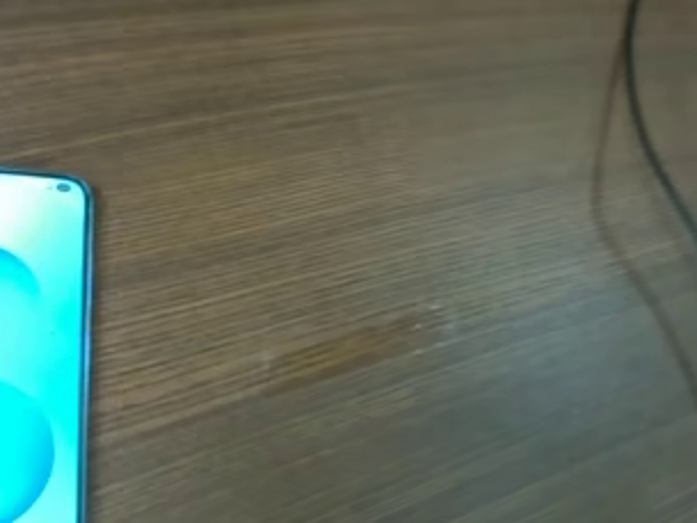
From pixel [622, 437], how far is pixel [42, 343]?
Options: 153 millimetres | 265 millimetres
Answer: 265 millimetres
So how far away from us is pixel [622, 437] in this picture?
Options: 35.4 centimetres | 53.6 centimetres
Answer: 35.4 centimetres
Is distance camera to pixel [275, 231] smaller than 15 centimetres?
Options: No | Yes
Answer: No
